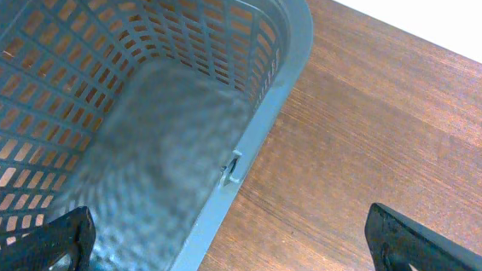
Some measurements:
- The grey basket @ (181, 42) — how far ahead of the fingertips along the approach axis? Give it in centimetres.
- 35.9 centimetres.
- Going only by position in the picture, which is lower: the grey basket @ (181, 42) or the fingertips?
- The fingertips.
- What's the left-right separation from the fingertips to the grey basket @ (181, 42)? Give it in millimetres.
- Left by 78 millimetres.
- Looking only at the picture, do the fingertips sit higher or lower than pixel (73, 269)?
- Higher.
